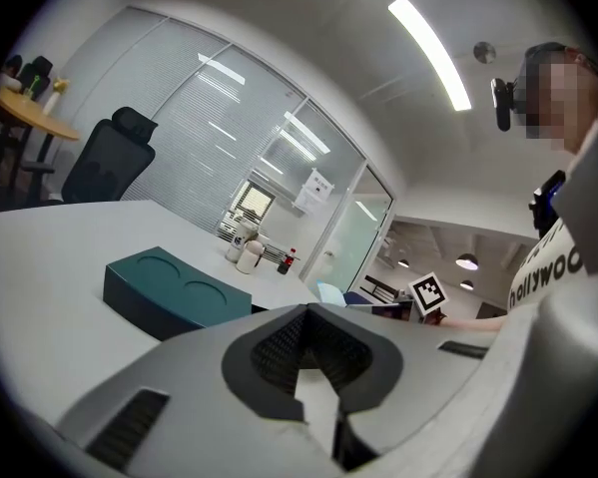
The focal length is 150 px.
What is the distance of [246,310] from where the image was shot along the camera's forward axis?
0.258 meters

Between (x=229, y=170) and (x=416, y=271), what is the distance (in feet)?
20.874

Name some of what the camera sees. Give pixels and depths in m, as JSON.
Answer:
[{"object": "box", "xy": [173, 302], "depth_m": 0.167}]

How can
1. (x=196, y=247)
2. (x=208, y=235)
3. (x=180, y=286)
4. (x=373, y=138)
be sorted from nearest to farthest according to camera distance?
(x=180, y=286), (x=196, y=247), (x=208, y=235), (x=373, y=138)

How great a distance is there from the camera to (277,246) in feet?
5.087

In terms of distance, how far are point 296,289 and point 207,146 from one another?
53.50 inches

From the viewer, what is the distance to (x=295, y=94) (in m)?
1.214

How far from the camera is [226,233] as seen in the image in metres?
1.317

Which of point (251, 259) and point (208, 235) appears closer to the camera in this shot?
point (251, 259)

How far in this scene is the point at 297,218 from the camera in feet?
5.212

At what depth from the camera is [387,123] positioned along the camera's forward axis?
71.86 inches

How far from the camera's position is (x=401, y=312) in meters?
0.219

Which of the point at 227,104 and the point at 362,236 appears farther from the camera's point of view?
the point at 362,236

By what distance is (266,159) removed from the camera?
130.1cm

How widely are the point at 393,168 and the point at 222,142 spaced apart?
252.7cm

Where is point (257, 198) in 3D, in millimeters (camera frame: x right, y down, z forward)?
(-399, -388, 1361)

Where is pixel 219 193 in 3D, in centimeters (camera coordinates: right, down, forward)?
(-71.2, -40.4, 120.5)

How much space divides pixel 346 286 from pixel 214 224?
6.674ft
